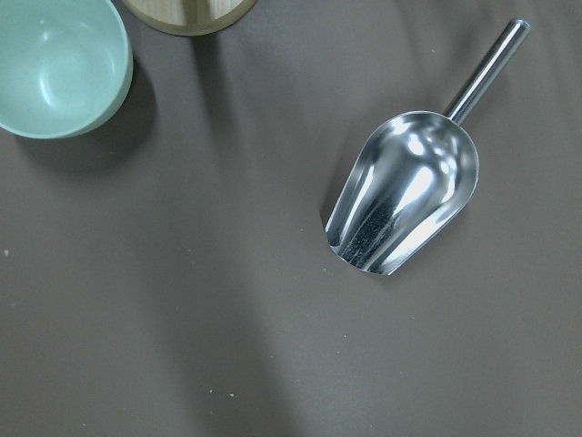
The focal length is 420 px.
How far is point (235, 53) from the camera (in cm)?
38.8
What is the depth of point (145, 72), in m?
0.388
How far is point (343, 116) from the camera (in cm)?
38.8
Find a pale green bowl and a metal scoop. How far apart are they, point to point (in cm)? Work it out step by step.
Pale green bowl: pixel (65, 49), depth ~ 37.7 cm
Metal scoop: pixel (415, 172), depth ~ 36.3 cm
Difference across the image ~ 32.9 cm
Depth difference = 37.7 - 36.3 = 1.4 cm
Distance = sqrt(difference across the image**2 + depth difference**2) = sqrt(32.9**2 + 1.4**2) = 32.9 cm
